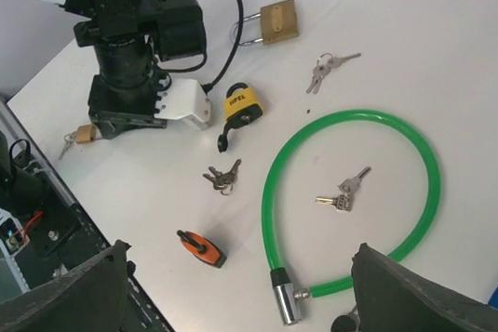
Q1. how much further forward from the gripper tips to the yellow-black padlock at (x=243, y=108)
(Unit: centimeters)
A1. I'd say 33.1 cm.

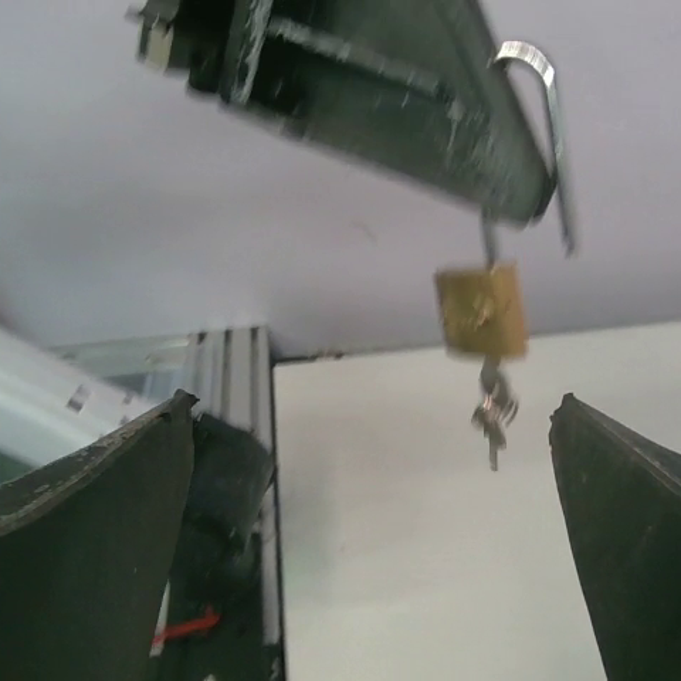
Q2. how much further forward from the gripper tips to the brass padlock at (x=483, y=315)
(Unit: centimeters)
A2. I'd say 2.9 cm.

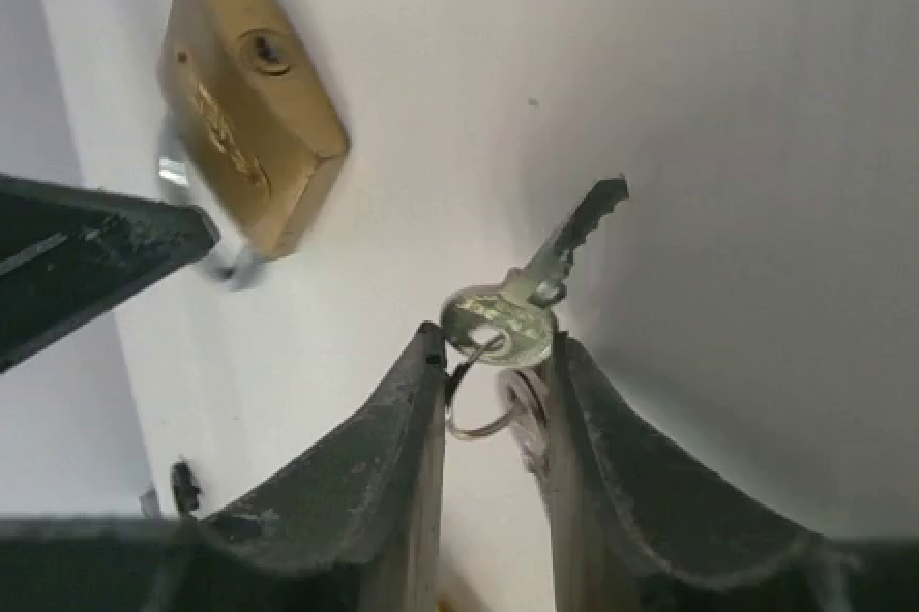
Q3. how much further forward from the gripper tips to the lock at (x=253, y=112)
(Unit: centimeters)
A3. I'd say 7.4 cm.

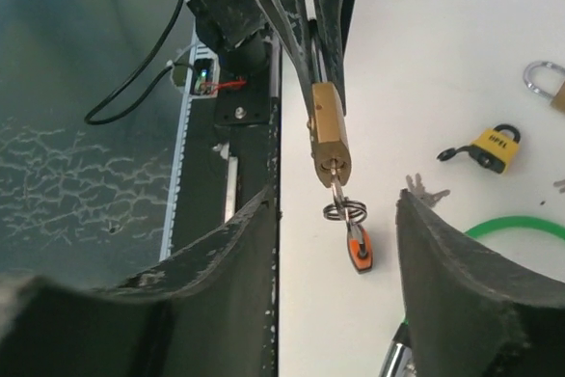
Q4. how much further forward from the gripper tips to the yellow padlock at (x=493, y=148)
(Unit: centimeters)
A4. I'd say 22.0 cm.

